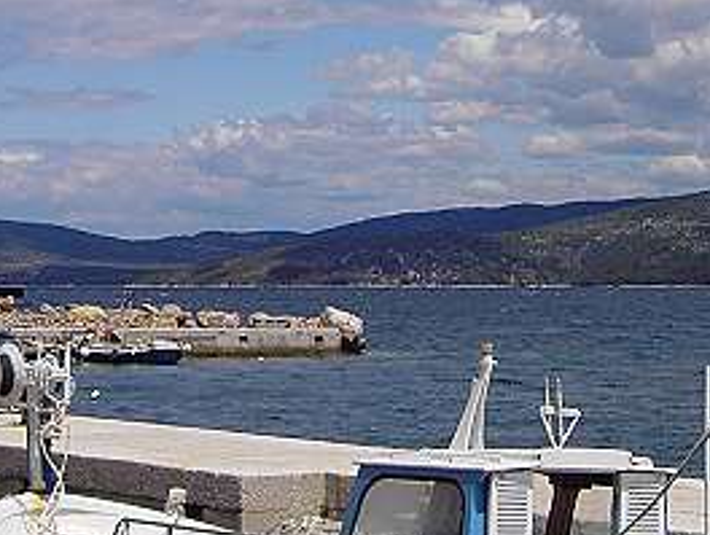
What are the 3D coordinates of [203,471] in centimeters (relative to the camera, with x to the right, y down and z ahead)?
(-153, 206, 1983)

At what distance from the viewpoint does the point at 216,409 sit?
59.9 metres

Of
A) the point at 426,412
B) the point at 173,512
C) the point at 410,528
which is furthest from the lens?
the point at 426,412

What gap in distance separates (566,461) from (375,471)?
1.30m

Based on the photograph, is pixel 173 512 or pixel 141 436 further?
pixel 141 436

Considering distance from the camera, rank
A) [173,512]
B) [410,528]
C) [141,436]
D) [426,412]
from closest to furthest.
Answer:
1. [410,528]
2. [173,512]
3. [141,436]
4. [426,412]

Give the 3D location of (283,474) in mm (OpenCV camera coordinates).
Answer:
(-702, 2042, 19409)

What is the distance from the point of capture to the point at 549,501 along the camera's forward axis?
1388cm

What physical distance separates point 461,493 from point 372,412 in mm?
45455

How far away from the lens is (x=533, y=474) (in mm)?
12818

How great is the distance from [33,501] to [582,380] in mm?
50252

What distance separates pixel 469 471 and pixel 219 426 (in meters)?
41.2

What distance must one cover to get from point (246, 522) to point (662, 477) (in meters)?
6.56

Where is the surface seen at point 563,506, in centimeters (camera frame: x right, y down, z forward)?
(142, 163, 1337)

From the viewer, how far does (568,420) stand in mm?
14420

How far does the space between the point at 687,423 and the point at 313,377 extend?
29.4m

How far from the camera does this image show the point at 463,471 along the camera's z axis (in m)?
12.8

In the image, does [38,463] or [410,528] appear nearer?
[410,528]

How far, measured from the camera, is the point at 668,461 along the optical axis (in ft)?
123

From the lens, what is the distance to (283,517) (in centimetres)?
1918

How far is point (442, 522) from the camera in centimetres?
1294

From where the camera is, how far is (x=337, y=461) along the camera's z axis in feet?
67.8
